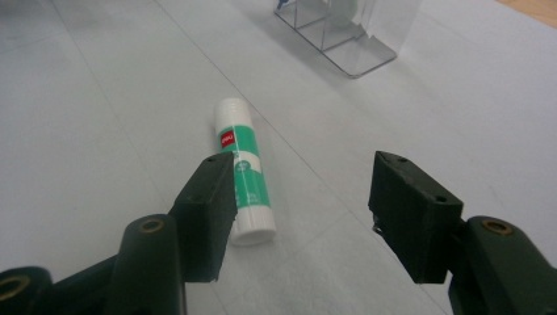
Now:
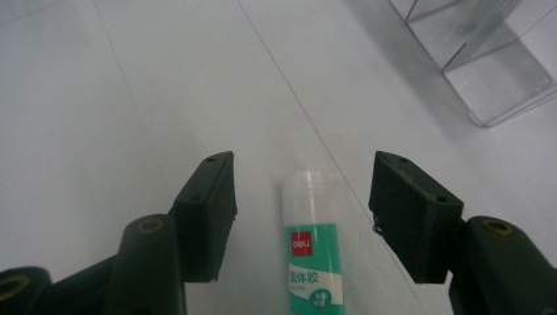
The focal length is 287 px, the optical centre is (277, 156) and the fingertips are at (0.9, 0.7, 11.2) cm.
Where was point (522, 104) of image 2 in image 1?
[376, 65]
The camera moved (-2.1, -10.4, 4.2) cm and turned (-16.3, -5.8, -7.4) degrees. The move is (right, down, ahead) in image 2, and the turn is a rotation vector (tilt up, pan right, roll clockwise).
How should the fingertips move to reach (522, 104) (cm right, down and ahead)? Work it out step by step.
Same point in image 1: (376, 65)
Lens distortion: small
Corrected for the turn = (376, 65) rotated by (16.3, 5.8, 7.4) degrees = (446, -25)
Shift in y = -25 - 104 = -129 px
Pixels from centre = -25 - 156 = -181 px
Depth = (focal length * move down - pixels from centre * move ahead) / shift = (287 * (-10.4) - (-181) * 4.2) / (-129) = (-2984.8 - (-760.2)) / (-129) = -2224.6 / (-129) = 17.2 cm
Right of the camera = (x - centre x) * depth / focal length = (522 - 277) * 17.2 / 287 = 14.7 cm
Down from the camera = (y - centre y) * depth / focal length = (104 - 156) * 17.2 / 287 = -3.1 cm
Offset = (right, down, depth) - fingertips = (14.7, -3.1, 17.2) - (0.9, 0.7, 11.2) = (13.8, -3.8, 6.0) cm
Would the fingertips close on that exact spot? no
